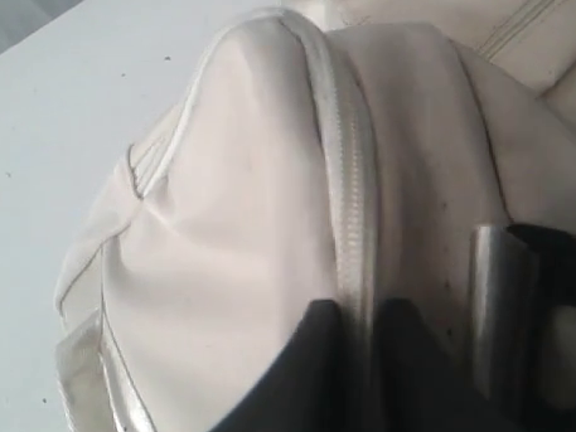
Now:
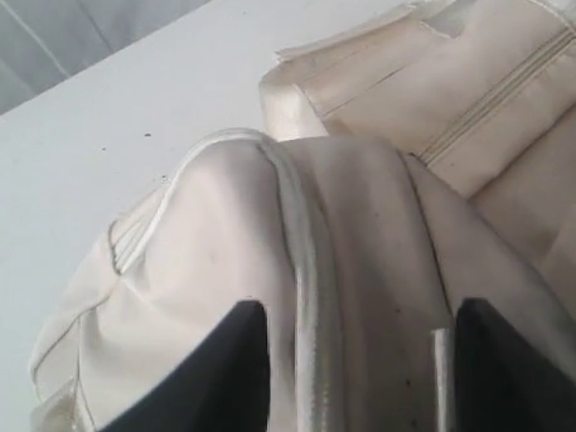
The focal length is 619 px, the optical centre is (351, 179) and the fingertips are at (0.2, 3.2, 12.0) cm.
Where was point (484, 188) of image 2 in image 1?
[538, 99]
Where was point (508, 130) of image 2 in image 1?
[565, 32]
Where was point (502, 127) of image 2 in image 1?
[558, 29]
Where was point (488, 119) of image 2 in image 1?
[541, 19]
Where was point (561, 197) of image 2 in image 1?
out of view
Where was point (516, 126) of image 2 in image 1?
[574, 27]
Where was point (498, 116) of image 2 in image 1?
[553, 16]
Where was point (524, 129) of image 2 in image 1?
out of view
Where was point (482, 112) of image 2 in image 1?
[534, 12]
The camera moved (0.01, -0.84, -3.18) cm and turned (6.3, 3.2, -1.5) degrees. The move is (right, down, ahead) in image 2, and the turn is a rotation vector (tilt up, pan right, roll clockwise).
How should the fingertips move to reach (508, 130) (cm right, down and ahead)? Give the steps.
Same point in image 1: (565, 32)
Lens distortion: small
Without the rotation = (565, 32) rotated by (-6.3, -3.2, 1.5) degrees = (526, 109)
Shift in y = 109 − 130 = -21 px
Pixels from centre = 109 − 179 = -70 px
Depth = (focal length × move down − pixels from centre × move ahead) ÷ shift = (619 × (-0.84) − (-70) × (-3.18)) ÷ (-21) = (-519.96 − 222.6) ÷ (-21) = -742.56 ÷ (-21) = 35.4 cm
Right of the camera = (x − centre x) × depth ÷ focal length = (508 − 351) × 35.4 ÷ 619 = 9.0 cm
Down from the camera = (y − centre y) × depth ÷ focal length = (130 − 179) × 35.4 ÷ 619 = -2.8 cm
Offset = (right, down, depth) − fingertips = (9.0, -2.8, 35.4) − (0.2, 3.2, 12.0) = (8.8, -6.0, 23.4) cm
Is that point where the fingertips would close? no
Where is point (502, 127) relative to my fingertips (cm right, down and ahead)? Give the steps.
Same point in image 1: (558, 29)
Lens distortion: small
Without the rotation = (558, 29) rotated by (-6.3, -3.2, 1.5) degrees = (519, 106)
Shift in y = 106 − 127 = -21 px
Pixels from centre = 106 − 179 = -73 px
Depth = (focal length × move down − pixels from centre × move ahead) ÷ shift = (619 × (-0.84) − (-73) × (-3.18)) ÷ (-21) = (-519.96 − 232.14) ÷ (-21) = -752.1 ÷ (-21) = 35.8 cm
Right of the camera = (x − centre x) × depth ÷ focal length = (502 − 351) × 35.8 ÷ 619 = 8.7 cm
Down from the camera = (y − centre y) × depth ÷ focal length = (127 − 179) × 35.8 ÷ 619 = -3.0 cm
Offset = (right, down, depth) − fingertips = (8.7, -3.0, 35.8) − (0.2, 3.2, 12.0) = (8.5, -6.2, 23.8) cm
Is that point where the fingertips would close? no
